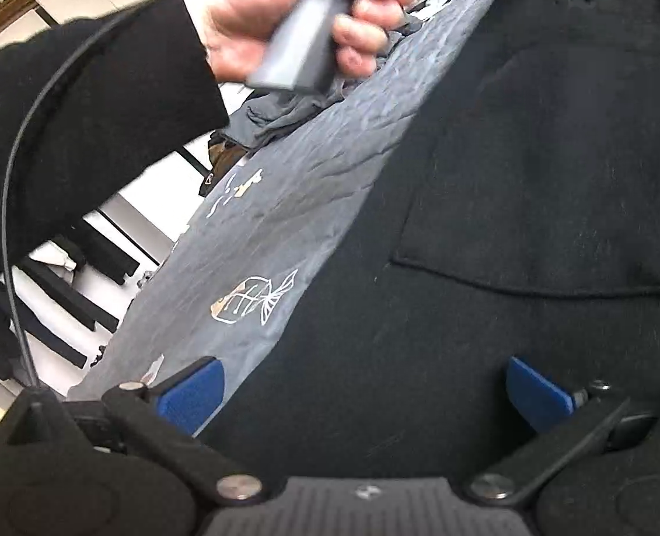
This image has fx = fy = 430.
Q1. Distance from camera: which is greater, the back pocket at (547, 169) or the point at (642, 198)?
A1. back pocket at (547, 169)

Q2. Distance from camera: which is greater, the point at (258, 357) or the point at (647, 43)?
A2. point at (258, 357)

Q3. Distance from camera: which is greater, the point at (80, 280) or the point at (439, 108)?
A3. point at (80, 280)

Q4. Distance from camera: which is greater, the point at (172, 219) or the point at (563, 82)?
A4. point at (172, 219)

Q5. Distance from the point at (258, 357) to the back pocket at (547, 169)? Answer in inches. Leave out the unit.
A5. 9.4

